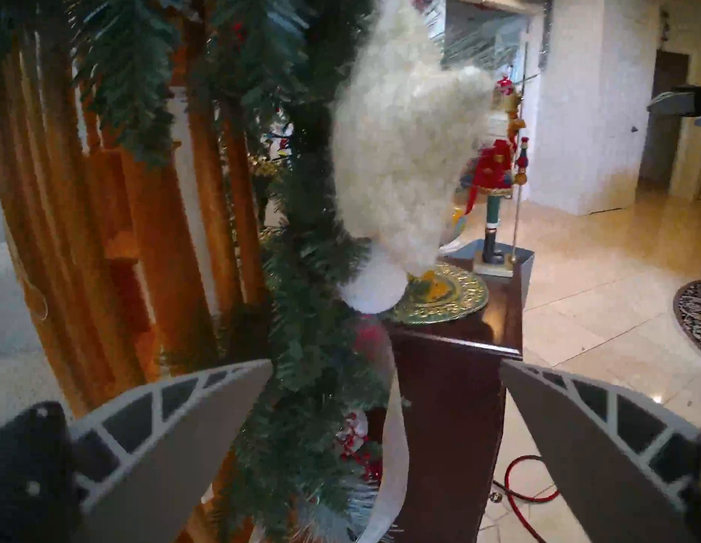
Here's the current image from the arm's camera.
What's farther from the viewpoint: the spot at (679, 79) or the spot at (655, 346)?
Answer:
spot at (679, 79)
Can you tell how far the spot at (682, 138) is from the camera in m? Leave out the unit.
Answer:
3.92
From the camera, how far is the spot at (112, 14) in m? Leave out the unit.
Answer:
0.14
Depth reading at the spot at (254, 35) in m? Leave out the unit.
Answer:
0.19
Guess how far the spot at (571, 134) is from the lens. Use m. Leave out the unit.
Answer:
3.33
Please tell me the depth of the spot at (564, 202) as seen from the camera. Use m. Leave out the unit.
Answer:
3.61
